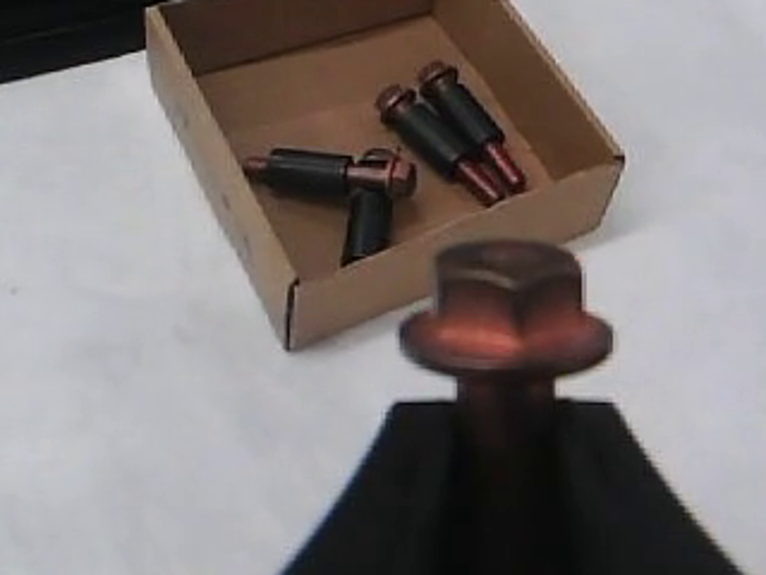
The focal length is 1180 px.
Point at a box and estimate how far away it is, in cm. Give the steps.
Pixel: (281, 63)
Endpoints: (203, 187), (543, 49)
Apparent span = sqrt((543 - 203)**2 + (187 - 49)**2) = 367 px
Real span ~ 15.6 cm
Distance = focal length * real span / apparent span = 1180 * 15.6 / 367 = 50.2 cm
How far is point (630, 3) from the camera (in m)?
0.61
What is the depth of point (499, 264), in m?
0.11
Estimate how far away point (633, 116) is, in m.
0.57
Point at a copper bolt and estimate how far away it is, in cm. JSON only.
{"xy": [508, 327], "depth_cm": 10.5}
